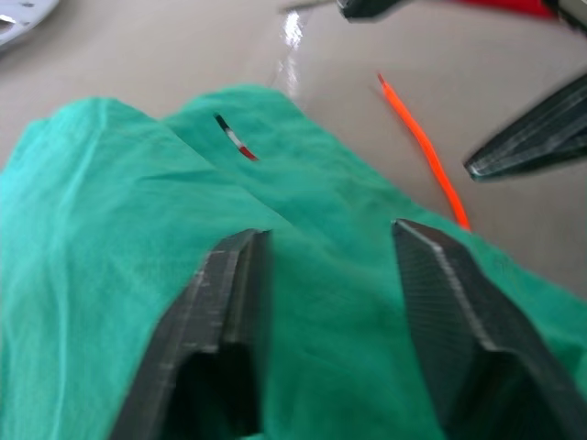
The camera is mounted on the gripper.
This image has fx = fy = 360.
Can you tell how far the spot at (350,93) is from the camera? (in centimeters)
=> 25.0
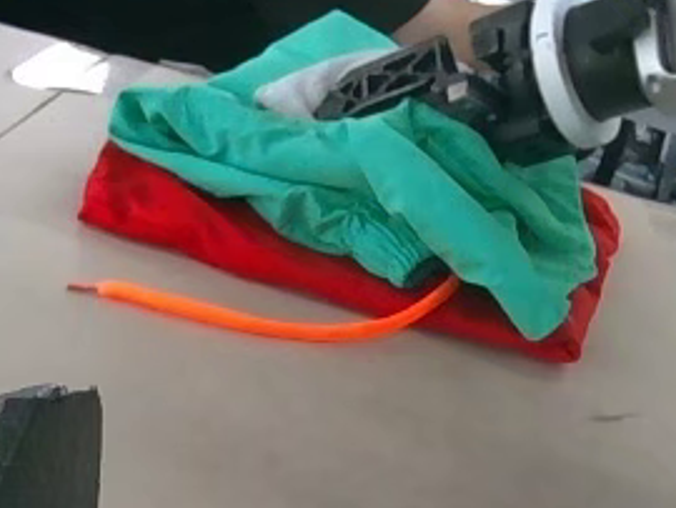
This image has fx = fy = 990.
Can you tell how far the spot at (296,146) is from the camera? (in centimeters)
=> 39.7
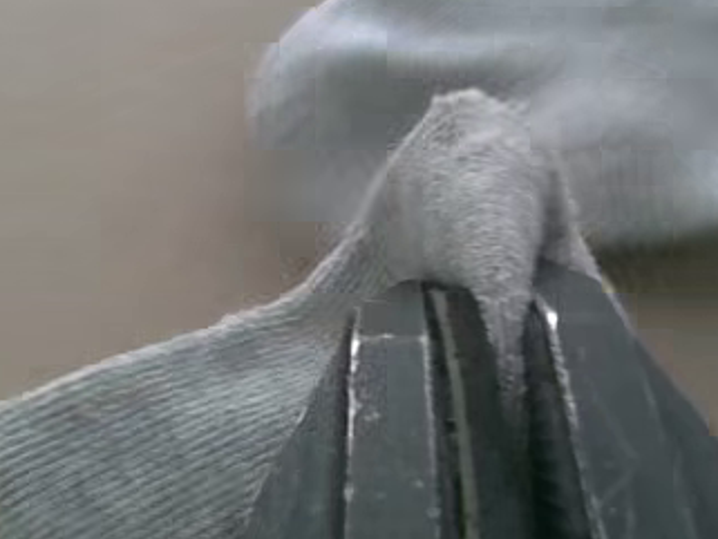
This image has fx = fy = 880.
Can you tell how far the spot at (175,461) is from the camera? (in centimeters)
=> 9.5
